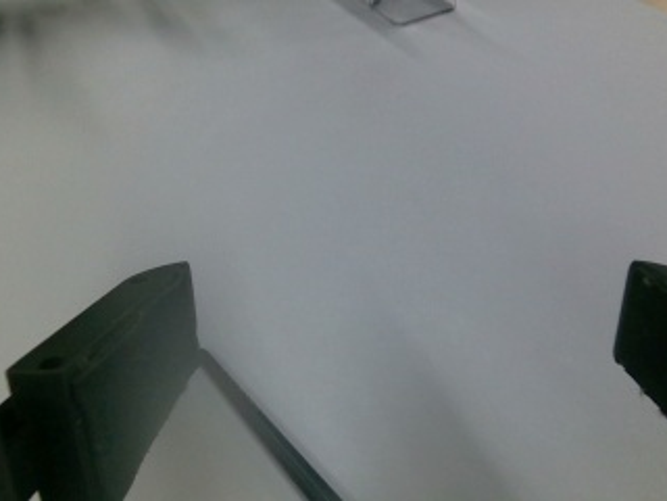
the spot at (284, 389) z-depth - 17.1 centimeters.
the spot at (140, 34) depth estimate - 36.9 centimeters.
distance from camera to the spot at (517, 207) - 21.8 centimeters.
